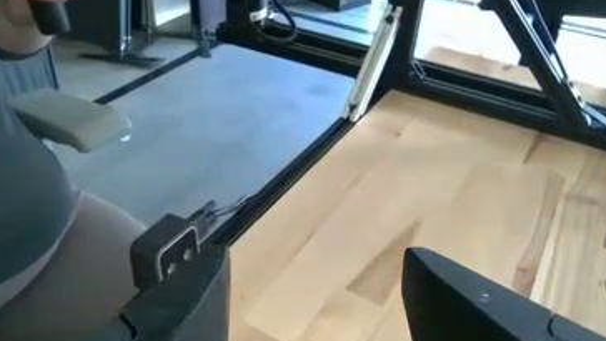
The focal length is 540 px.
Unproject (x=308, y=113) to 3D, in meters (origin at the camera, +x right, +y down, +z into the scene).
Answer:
(0.022, -0.246, 2.360)

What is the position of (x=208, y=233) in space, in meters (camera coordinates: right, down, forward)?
(-0.077, 0.052, 0.439)

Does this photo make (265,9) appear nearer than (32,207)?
No

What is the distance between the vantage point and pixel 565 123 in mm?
639

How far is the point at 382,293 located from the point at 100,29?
2.721 m

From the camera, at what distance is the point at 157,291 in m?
0.081

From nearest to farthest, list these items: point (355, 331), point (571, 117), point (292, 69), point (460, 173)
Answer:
point (355, 331)
point (460, 173)
point (571, 117)
point (292, 69)

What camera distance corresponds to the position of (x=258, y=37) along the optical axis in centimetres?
80.0

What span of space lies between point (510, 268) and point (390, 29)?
0.331 m

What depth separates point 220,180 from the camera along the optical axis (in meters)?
1.927

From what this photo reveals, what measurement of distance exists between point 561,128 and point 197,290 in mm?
645

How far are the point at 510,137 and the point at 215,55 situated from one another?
2.390m

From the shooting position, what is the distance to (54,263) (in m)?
0.648

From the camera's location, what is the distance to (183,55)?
282.0 centimetres

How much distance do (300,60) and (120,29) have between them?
221.6cm

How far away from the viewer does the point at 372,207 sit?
1.684 feet

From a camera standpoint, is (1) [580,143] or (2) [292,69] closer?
(1) [580,143]

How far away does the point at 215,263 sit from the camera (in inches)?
3.66

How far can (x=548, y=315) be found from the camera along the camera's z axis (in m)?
0.077

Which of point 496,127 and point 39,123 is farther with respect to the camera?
point 39,123

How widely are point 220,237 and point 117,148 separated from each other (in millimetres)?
1729

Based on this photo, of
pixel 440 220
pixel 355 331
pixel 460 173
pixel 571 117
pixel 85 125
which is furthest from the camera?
pixel 85 125

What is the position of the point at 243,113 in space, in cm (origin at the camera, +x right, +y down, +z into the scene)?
(-25.7, -24.5, 233.4)
